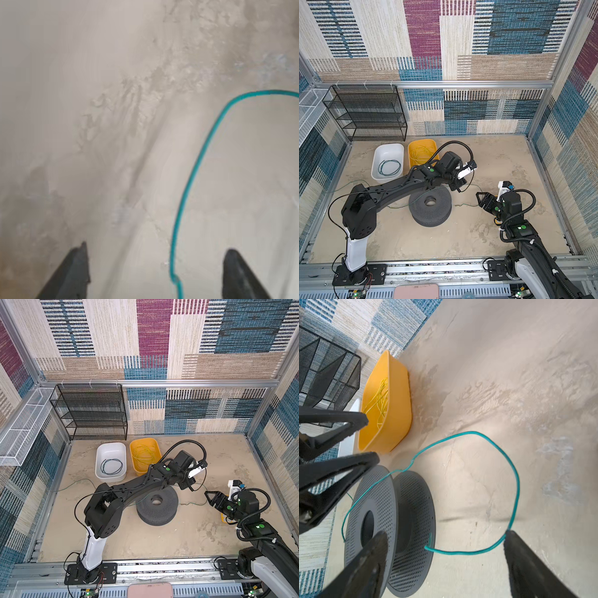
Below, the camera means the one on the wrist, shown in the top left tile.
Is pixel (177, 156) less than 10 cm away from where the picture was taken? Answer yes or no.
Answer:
No
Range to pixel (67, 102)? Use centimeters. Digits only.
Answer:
26.4
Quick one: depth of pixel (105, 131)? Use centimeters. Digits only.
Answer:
25.3
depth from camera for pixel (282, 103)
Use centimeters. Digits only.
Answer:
22.1
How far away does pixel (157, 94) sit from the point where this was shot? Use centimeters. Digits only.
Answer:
24.5
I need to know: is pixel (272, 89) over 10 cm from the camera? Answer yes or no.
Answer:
Yes
